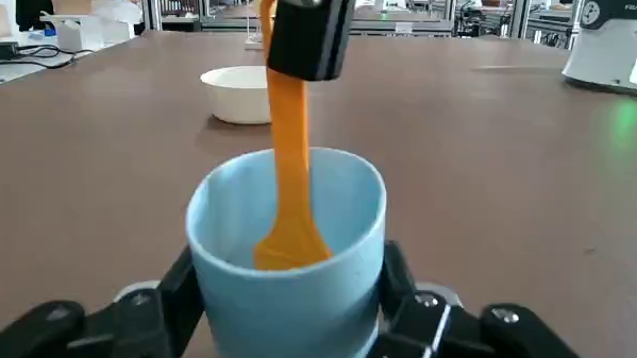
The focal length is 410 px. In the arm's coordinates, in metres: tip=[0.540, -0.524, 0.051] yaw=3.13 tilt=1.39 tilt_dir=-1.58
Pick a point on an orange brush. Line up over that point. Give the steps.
Orange brush: at (288, 168)
Going straight down, the gripper lands at: (296, 255)
Gap right in the picture ≈ -0.003 m
Gap up in the picture ≈ 0.000 m
Picture right, in the arm's axes = (cos(yaw), sin(yaw)) = (cos(3.13), sin(3.13)) = (-1.000, 0.012)
Picture up, in the arm's axes = (-sin(yaw), cos(yaw)) = (-0.012, -1.000)
Move = gap right · picture right + gap up · picture up = -0.003 · (-1.000, 0.012) + 0.000 · (-0.012, -1.000) = (0.003, 0.000) m
Goal = tip + move = (0.540, -0.524) + (0.003, 0.000) = (0.543, -0.524) m
Length of the move = √(0.003² + 0.000²) = 0.003 m
Lined up before the move (within 0.02 m)? 0.003 < 0.02, so yes
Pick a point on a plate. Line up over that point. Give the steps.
Plate: at (238, 92)
Going straight down, the gripper lands at: (296, 255)
Gap right in the picture ≈ -0.082 m
Gap up in the picture ≈ 0.295 m
Picture right, in the arm's axes = (cos(yaw), sin(yaw)) = (cos(3.13), sin(3.13)) = (-1.000, 0.012)
Picture up, in the arm's axes = (-sin(yaw), cos(yaw)) = (-0.012, -1.000)
Move = gap right · picture right + gap up · picture up = -0.082 · (-1.000, 0.012) + 0.295 · (-0.012, -1.000) = (0.078, -0.296) m
Goal = tip + move = (0.540, -0.524) + (0.078, -0.296) = (0.618, -0.820) m
Length of the move = √(0.078² + (-0.296)²) = 0.306 m
Lined up before the move (within 0.02 m)? 0.306 ≥ 0.02, so no
